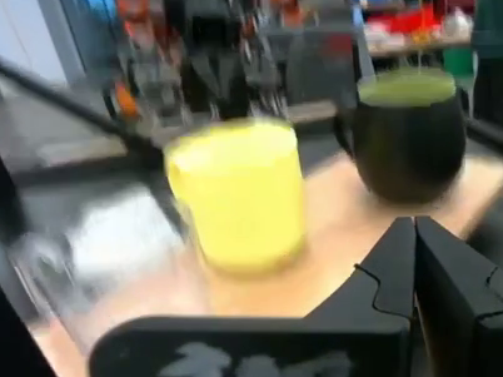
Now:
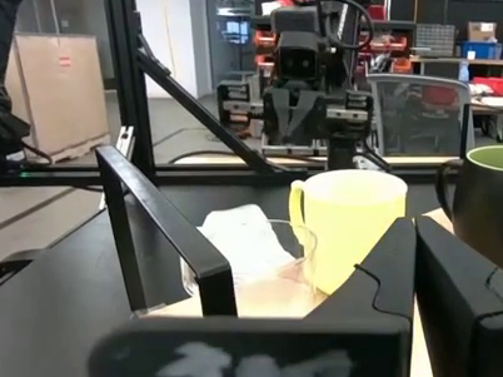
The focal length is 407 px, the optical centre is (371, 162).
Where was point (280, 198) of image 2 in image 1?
hidden
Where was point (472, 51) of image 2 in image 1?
out of view
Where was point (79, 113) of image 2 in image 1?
out of view
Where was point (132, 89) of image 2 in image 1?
out of view
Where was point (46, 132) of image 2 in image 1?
out of view
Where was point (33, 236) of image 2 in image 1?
out of view
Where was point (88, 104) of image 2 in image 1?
out of view
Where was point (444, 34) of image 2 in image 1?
out of view
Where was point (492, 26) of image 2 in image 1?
out of view
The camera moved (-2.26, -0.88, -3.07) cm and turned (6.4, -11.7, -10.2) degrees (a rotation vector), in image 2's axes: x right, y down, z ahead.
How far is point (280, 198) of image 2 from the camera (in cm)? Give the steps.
Match in image 1: hidden, so can't triangulate
Estimated depth ≈ 65.4 cm
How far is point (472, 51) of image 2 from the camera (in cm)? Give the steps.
Match in image 1: out of view, so can't triangulate
Estimated depth ≈ 401.6 cm
